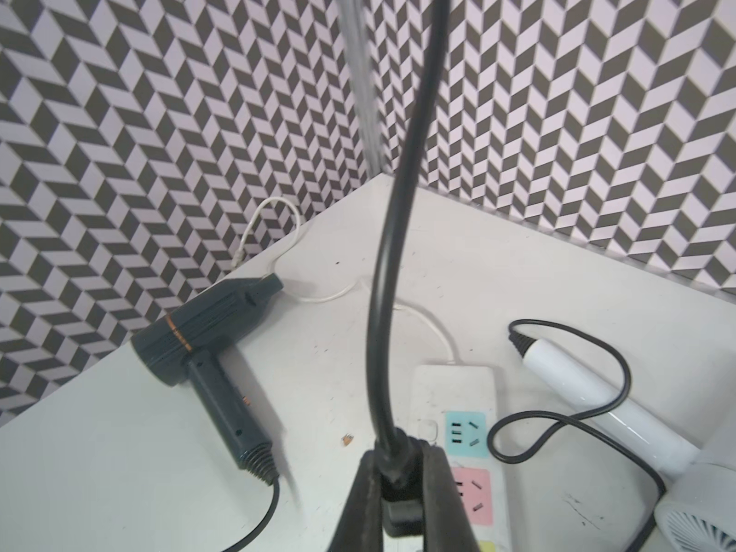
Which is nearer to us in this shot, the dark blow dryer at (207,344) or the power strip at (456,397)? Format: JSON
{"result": "power strip"}
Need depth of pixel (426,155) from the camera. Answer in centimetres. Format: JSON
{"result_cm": 54.1}
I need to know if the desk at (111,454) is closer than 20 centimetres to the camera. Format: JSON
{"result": false}
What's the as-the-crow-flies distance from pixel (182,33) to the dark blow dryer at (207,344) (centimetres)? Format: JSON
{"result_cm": 33.7}
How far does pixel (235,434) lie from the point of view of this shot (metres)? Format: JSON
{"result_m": 0.287}
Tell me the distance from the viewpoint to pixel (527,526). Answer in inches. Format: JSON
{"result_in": 8.8}
